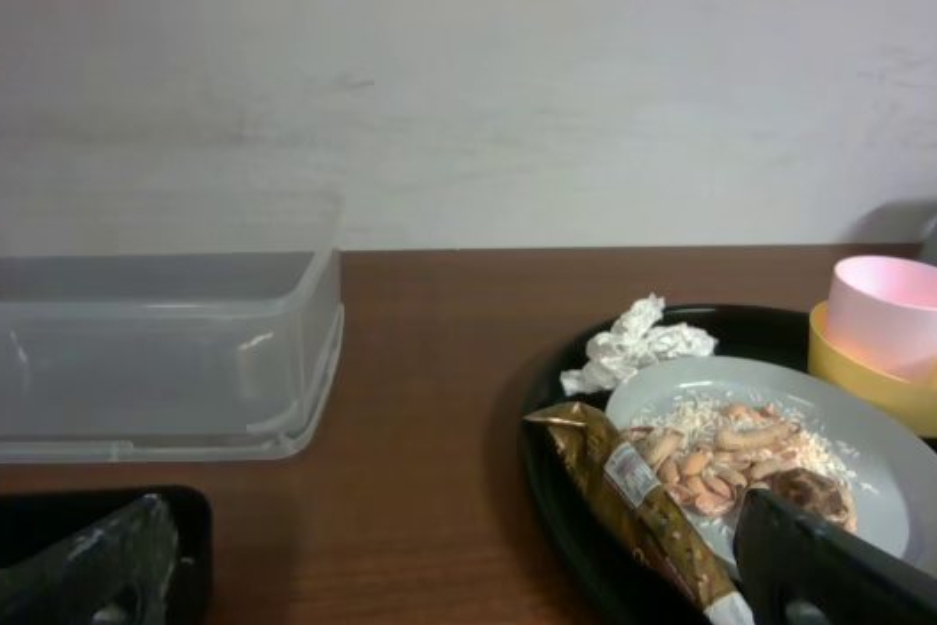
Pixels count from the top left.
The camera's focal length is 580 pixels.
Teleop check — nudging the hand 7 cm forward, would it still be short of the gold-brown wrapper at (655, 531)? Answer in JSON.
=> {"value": true}
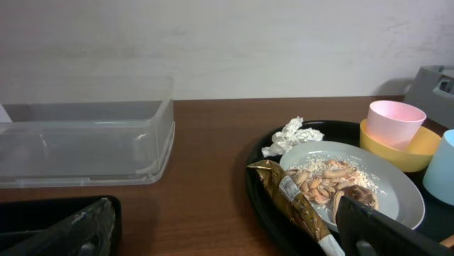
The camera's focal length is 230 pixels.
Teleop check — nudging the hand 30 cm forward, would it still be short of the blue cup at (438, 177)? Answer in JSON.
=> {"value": false}
